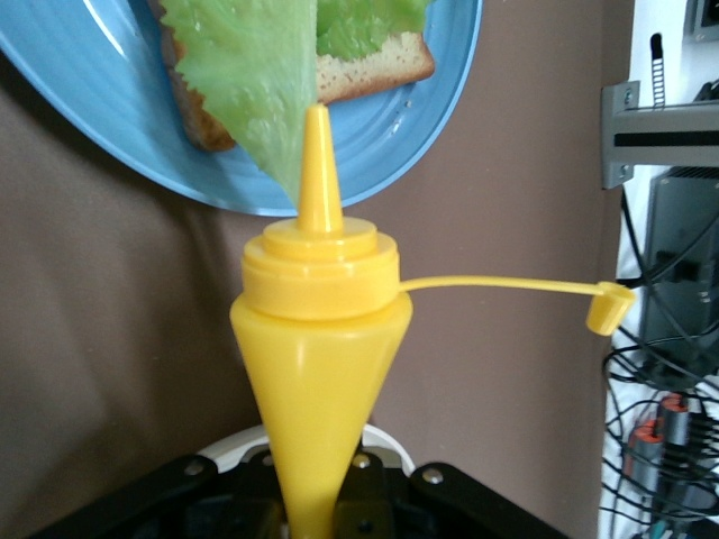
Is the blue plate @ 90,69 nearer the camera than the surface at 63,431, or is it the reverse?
Going with the blue plate @ 90,69.
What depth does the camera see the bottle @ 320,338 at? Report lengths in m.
The bottle @ 320,338 sits about 0.087 m away.
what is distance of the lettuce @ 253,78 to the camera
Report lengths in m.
Approximately 0.121 m.
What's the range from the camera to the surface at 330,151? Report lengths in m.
Roughly 0.097 m.
